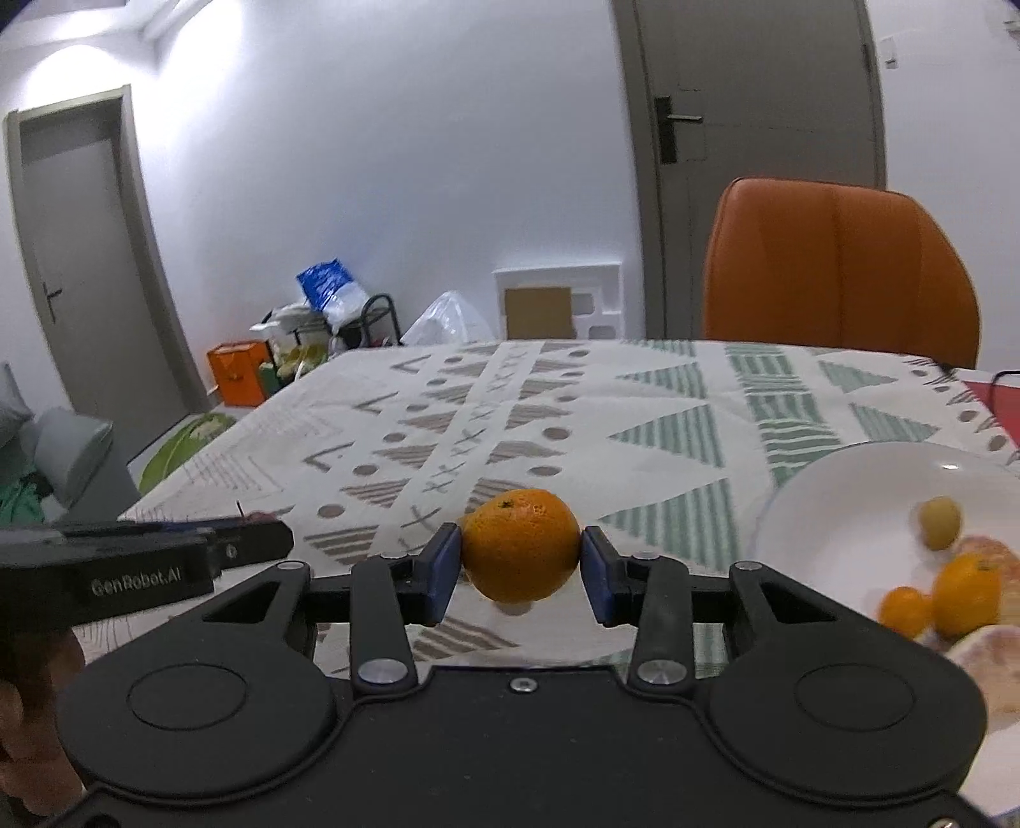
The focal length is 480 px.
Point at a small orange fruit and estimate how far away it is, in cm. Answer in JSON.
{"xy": [522, 541], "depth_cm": 12.2}
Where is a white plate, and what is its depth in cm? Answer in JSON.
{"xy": [837, 530], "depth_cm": 19.3}
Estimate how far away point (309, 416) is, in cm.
42.4
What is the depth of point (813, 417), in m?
0.300
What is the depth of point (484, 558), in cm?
12.3
